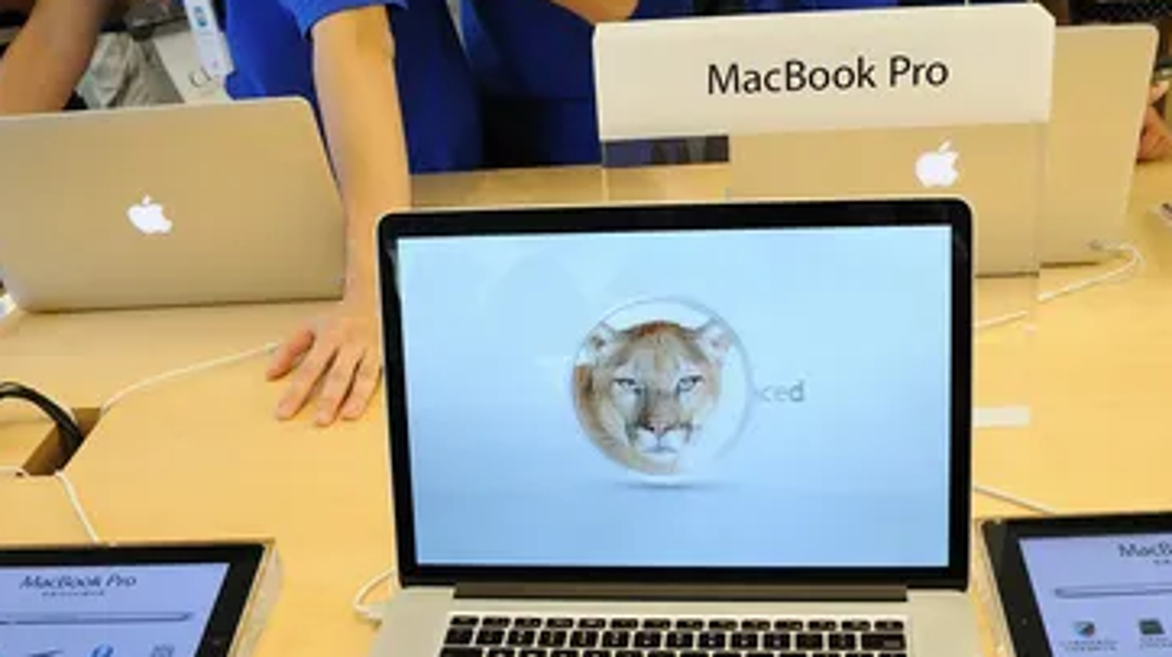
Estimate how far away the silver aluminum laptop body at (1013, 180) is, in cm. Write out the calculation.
Endpoints: (733, 151), (1136, 151)
Physical span ≈ 36.1 cm
Span in pixels = 1136 - 733 = 403 px
Focal length ≈ 1440 px
Distance from the camera = focal length * physical span / span in pixels = 1440 * 36.1 / 403 = 129.0 cm
